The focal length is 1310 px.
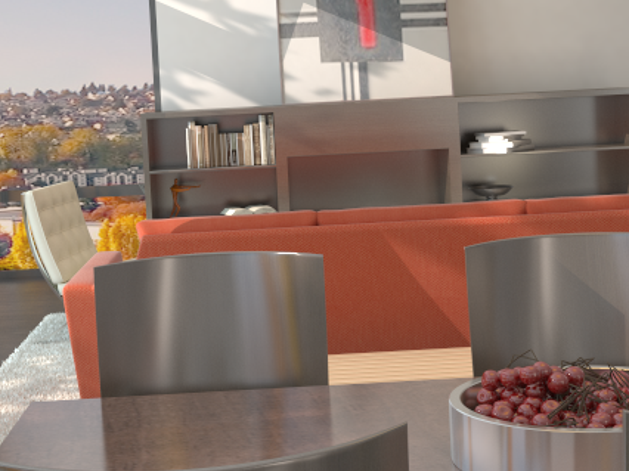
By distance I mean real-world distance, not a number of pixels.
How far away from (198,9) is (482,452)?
770 cm

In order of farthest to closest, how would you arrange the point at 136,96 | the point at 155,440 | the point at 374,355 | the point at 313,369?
1. the point at 136,96
2. the point at 374,355
3. the point at 313,369
4. the point at 155,440

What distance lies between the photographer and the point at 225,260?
2.82m

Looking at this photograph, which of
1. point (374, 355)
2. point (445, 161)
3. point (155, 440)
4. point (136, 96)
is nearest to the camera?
point (155, 440)

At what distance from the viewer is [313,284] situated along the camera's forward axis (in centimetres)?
273

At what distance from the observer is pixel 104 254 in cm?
554

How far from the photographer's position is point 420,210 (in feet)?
15.7

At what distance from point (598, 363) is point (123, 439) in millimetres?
1072

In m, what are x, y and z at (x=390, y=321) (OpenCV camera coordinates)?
(0.28, 0.31, 4.81)

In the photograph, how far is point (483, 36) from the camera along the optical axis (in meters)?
9.48

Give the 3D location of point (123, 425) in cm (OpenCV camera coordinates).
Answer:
(-35, 35, 242)

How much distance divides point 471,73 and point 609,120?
40.8 inches

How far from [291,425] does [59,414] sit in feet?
1.57

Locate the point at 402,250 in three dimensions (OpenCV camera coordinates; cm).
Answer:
(32, 5, 473)

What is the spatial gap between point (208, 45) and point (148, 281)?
22.3 feet

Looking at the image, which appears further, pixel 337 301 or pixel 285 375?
pixel 337 301

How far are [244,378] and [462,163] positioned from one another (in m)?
6.78

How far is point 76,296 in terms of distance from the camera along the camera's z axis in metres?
4.72

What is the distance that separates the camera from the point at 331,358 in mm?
4617

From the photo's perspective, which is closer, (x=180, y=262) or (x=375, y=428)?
(x=375, y=428)

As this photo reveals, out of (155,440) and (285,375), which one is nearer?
(155,440)

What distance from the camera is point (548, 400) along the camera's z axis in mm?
2053

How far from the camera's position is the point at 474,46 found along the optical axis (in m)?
9.48
